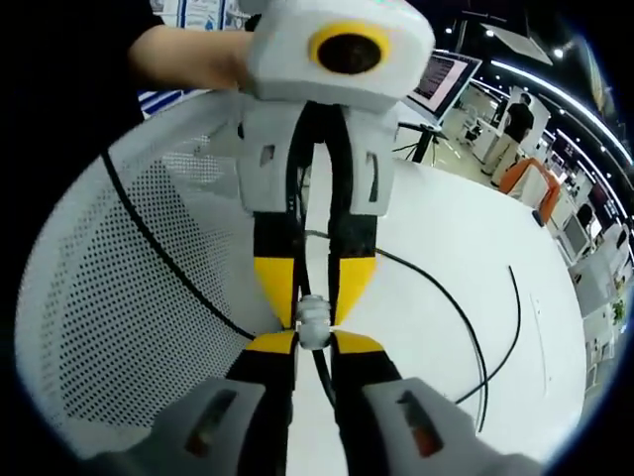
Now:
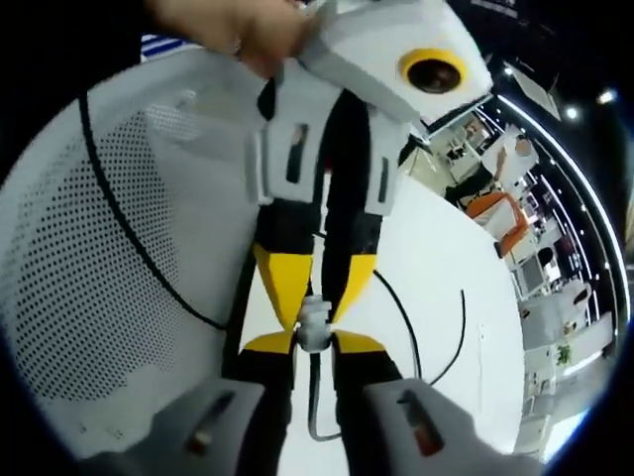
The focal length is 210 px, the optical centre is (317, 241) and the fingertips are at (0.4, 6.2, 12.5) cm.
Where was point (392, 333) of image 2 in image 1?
[447, 326]
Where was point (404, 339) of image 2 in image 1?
[460, 330]
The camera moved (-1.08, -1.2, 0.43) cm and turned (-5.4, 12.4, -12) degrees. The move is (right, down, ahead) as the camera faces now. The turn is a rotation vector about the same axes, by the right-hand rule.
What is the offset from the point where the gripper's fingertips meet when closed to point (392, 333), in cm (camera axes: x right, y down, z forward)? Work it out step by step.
Match in image 1: (447, 326)
Lens distortion: too large to triangulate
Depth by eye ≈ 29.8 cm
Right of the camera ≈ 12.0 cm
Down from the camera ≈ 14.9 cm
From the fingertips = (right, down, depth) - fingertips = (12.0, 14.9, 29.8) - (0.4, 6.2, 12.5) = (11.6, 8.7, 17.3) cm
Between the fingers? no
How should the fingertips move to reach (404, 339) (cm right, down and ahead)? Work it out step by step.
Match in image 1: (460, 330)
Lens distortion: too large to triangulate
Depth by eye ≈ 30.1 cm
Right of the camera ≈ 14.5 cm
Down from the camera ≈ 16.4 cm
From the fingertips = (right, down, depth) - fingertips = (14.5, 16.4, 30.1) - (0.4, 6.2, 12.5) = (14.1, 10.2, 17.6) cm
Between the fingers? no
